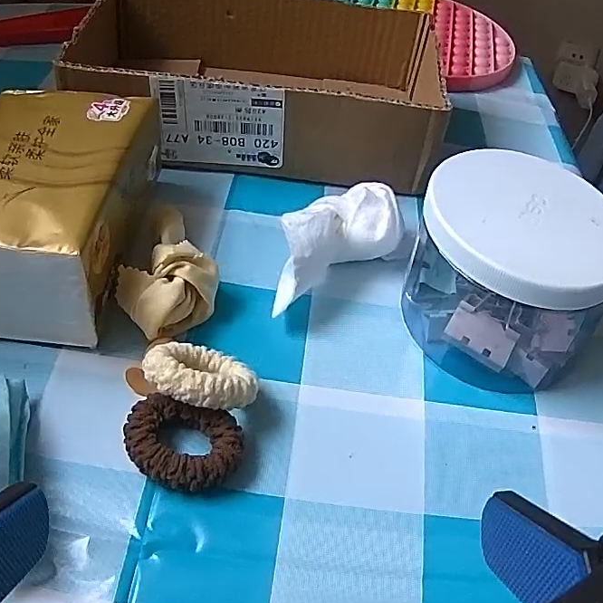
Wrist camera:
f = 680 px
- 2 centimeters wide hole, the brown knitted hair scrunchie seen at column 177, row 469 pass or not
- No.
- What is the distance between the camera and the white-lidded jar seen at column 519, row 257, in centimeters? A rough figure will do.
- Somewhere near 26 centimeters.
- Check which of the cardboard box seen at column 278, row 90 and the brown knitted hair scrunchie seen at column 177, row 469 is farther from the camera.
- The more distant is the cardboard box.
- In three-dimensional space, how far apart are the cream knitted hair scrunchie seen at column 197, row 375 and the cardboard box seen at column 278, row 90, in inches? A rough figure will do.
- Somewhere around 7 inches.
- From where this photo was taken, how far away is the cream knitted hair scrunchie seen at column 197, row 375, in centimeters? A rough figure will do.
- The depth is 26 centimeters.
